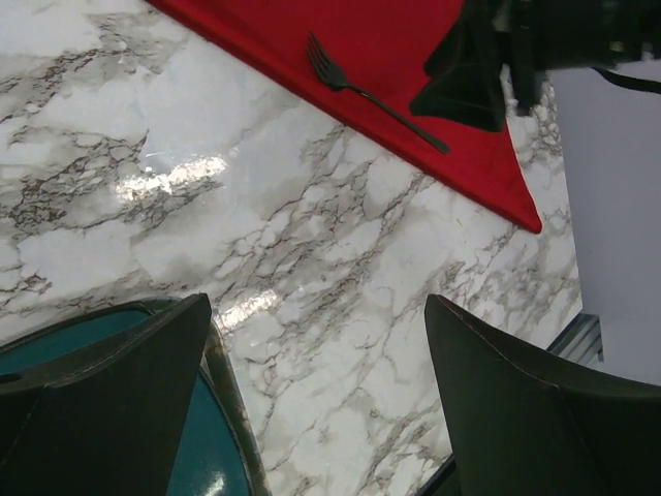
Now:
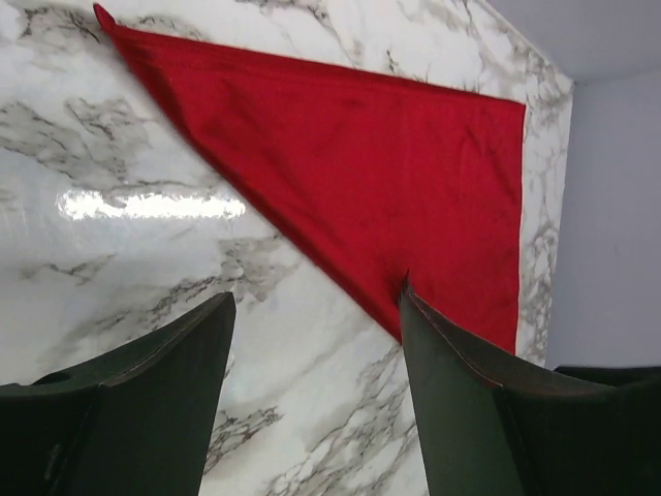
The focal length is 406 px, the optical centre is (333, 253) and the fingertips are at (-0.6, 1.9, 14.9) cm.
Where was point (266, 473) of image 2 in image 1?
[223, 234]
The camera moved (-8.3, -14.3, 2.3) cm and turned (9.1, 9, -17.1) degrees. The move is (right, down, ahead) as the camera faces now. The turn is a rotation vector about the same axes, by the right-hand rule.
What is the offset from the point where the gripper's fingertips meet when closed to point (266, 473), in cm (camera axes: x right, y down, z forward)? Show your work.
Match in image 1: (223, 234)
Lens distortion: small
Without the rotation = (223, 234) rotated by (-9.1, -9, 17.1) degrees = (153, 255)
Shift in y = 255 - 473 = -218 px
Pixels from centre = 255 - 253 = 2 px
Depth = (focal length · move down - pixels from centre · move ahead) / shift = (406 · (-14.3) - 2 · 2.3) / (-218) = (-5805.8 - 4.6) / (-218) = -5810.4 / (-218) = 26.7 cm
Right of the camera ≈ -4.4 cm
Down from the camera ≈ 14.7 cm
From the fingertips = (right, down, depth) - fingertips = (-4.4, 14.7, 26.7) - (-0.6, 1.9, 14.9) = (-3.8, 12.8, 11.8) cm
If I closed now, would that point be between the fingertips? no
